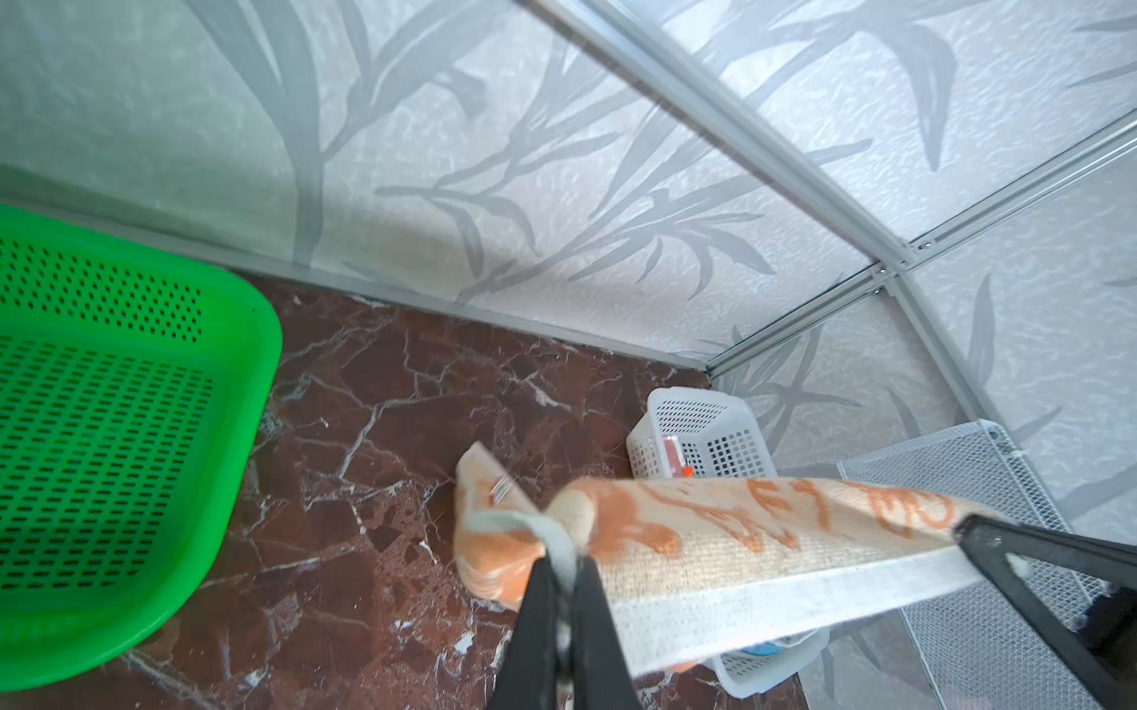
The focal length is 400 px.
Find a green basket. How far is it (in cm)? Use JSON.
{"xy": [140, 341], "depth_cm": 35.8}
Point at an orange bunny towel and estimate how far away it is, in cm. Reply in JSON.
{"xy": [732, 563], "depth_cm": 12.6}
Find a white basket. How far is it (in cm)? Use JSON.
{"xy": [712, 425], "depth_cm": 72.6}
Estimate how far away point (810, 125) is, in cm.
44.6
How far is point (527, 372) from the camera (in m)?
0.602
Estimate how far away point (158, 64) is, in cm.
31.3
